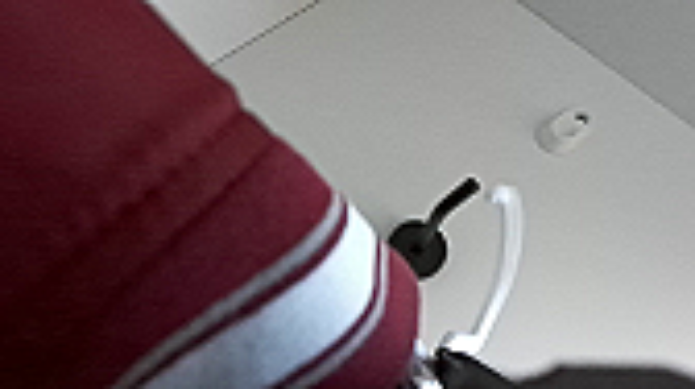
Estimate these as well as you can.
Q: What's the depth to the point at x=295, y=97? Reply in plain English.
A: Depth: 32.7 cm.
Q: What's the depth to the point at x=353, y=72? Reply in plain English.
A: Depth: 34.2 cm.
Q: What's the depth to the point at x=341, y=138? Reply in plain English.
A: Depth: 32.8 cm.
Q: What's the depth to the point at x=353, y=76? Reply in plain English.
A: Depth: 34.1 cm.
Q: What's the depth to the point at x=283, y=84? Reply in plain English.
A: Depth: 33.1 cm.
Q: What's the depth to the point at x=304, y=64? Reply in plain English.
A: Depth: 33.9 cm.
